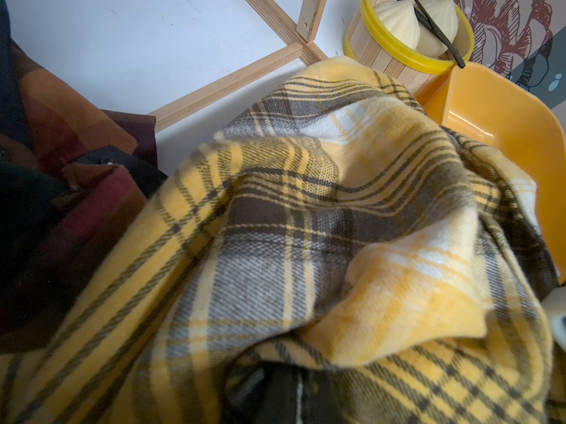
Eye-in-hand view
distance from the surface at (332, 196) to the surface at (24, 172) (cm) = 17
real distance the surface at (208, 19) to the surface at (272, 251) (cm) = 35
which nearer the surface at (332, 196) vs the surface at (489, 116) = surface at (332, 196)
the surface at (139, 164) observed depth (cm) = 20
